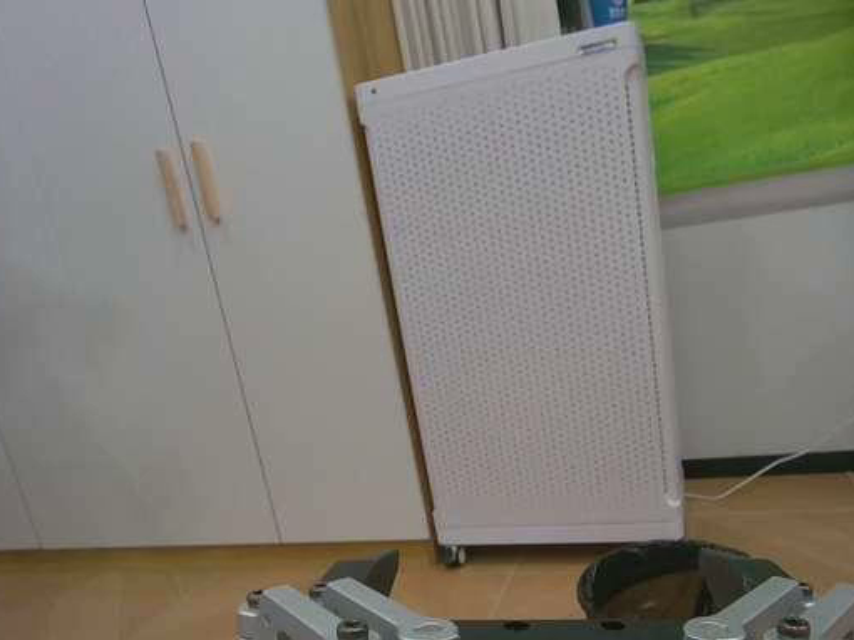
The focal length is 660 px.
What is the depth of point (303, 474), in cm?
155.0
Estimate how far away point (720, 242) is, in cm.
165.9
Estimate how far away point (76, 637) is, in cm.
146.9
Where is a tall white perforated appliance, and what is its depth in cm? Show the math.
Location: (511, 154)
Endpoints: (495, 53), (586, 542)
Size in pixels = √((586 − 495)² + (542 − 53)²) = 497 px
Physical size ≈ 98.8 cm
Depth = focal length × physical size / size in pixels = 660 × 98.8 / 497 = 131.2 cm
